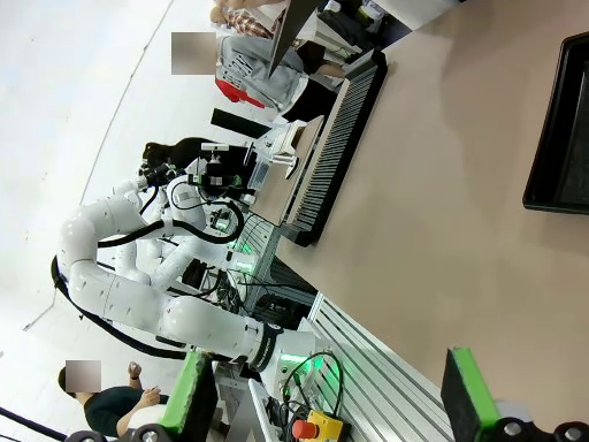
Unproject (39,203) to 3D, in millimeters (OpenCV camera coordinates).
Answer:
(-3226, -258, 4562)

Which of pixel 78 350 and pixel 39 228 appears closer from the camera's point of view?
pixel 78 350

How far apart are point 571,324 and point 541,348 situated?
0.035m

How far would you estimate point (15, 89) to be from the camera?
4.179 metres

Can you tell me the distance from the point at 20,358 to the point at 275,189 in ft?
10.445

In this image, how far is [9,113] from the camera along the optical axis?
4.214 metres

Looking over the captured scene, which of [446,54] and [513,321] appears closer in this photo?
[513,321]

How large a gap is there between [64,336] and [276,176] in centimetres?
350.8

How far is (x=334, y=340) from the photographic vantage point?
38.60 inches

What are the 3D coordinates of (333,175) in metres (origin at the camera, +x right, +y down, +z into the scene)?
(0.084, -0.100, 0.905)

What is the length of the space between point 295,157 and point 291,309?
847mm

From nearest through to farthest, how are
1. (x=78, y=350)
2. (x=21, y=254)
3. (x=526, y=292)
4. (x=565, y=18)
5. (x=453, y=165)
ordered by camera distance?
(x=526, y=292), (x=565, y=18), (x=453, y=165), (x=78, y=350), (x=21, y=254)

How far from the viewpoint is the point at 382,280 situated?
58.4 cm

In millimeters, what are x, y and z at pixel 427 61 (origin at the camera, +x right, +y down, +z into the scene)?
(245, -301, 710)

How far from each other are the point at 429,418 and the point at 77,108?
16.937 ft

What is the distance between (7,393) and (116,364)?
60.91 inches

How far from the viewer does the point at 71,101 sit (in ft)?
14.635

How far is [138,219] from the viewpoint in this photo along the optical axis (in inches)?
43.38

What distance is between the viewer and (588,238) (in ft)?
0.920

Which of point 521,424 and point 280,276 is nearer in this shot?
point 521,424

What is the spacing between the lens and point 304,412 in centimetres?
90.8

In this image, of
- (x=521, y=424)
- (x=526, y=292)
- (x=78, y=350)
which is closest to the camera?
(x=521, y=424)

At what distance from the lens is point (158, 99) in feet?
15.734
